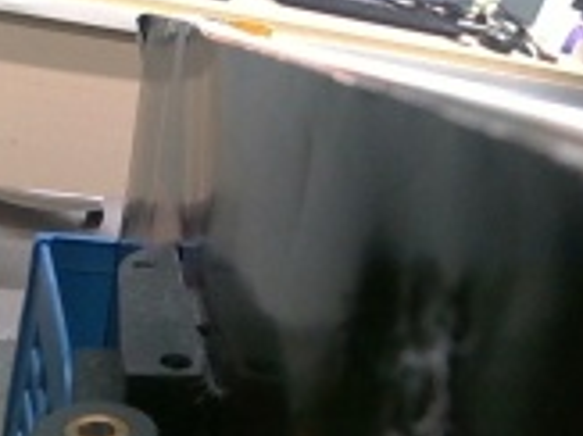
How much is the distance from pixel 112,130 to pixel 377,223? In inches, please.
approximately 58.4 in
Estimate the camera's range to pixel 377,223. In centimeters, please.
approximately 6.6 cm
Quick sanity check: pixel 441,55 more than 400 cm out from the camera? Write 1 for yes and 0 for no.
0
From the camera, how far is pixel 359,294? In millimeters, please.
approximately 68 mm
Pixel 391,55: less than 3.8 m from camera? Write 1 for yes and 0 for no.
1
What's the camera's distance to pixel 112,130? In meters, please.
approximately 1.496 m
